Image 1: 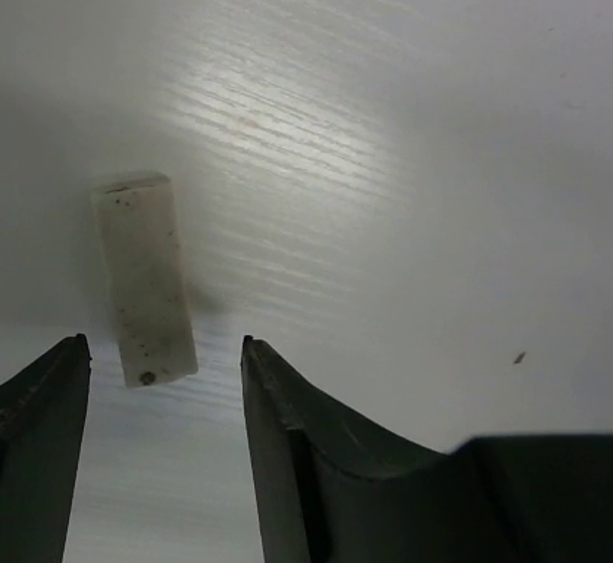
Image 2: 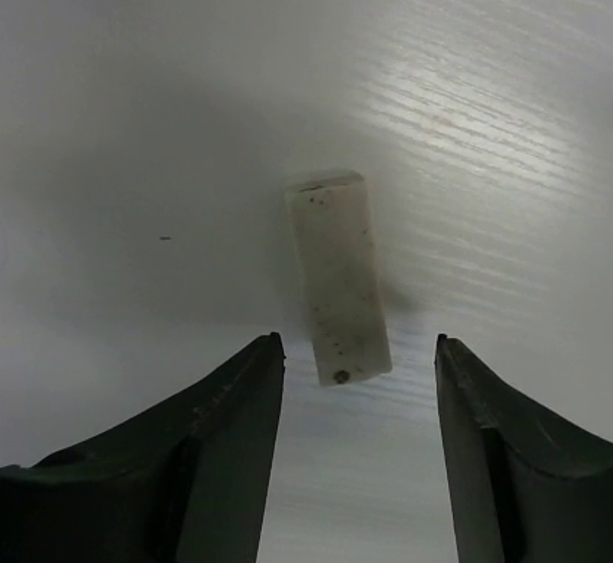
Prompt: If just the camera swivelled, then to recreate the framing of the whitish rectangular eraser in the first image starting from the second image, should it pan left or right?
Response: right

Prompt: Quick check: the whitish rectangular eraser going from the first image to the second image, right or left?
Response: right

